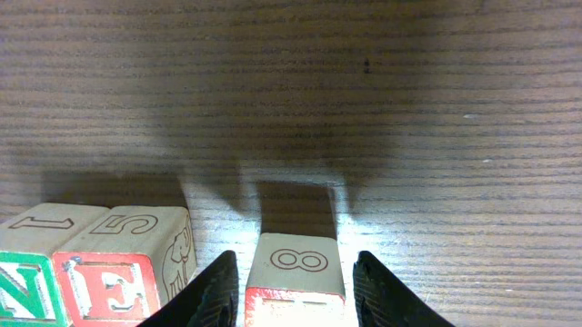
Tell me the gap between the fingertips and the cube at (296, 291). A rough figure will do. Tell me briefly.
Something like 0.01 m.
